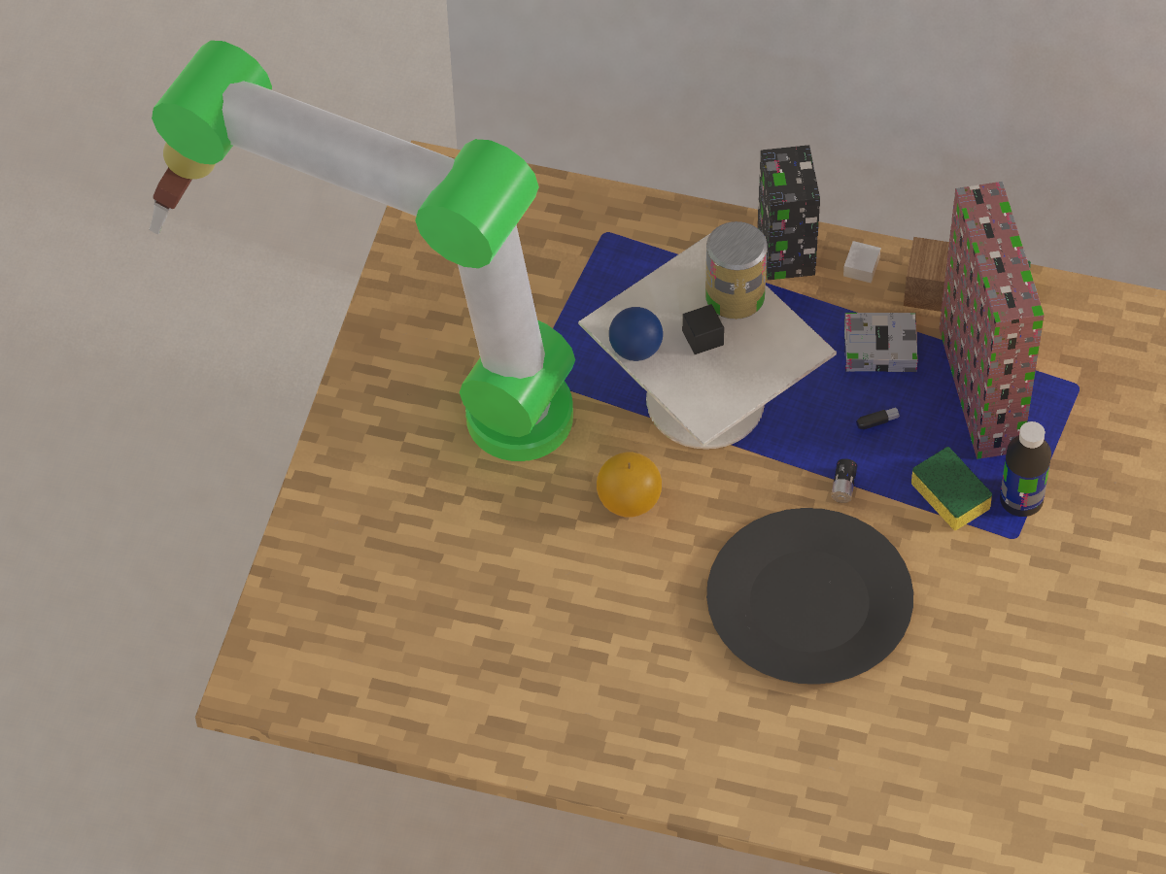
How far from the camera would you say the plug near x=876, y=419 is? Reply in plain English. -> The plug near x=876, y=419 sits 444cm from the camera.
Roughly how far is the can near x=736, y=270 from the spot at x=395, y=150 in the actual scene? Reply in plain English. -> The distance separating the can near x=736, y=270 and the spot at x=395, y=150 is roughly 45cm.
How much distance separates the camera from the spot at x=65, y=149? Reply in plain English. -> The spot at x=65, y=149 has a depth from the camera of 559cm.
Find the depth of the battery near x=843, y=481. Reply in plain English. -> The camera sees the battery near x=843, y=481 at a depth of 437cm.
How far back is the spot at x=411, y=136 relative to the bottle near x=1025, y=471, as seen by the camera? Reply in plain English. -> Seen from the camera, the spot at x=411, y=136 lies further off than the bottle near x=1025, y=471 by about 131cm.
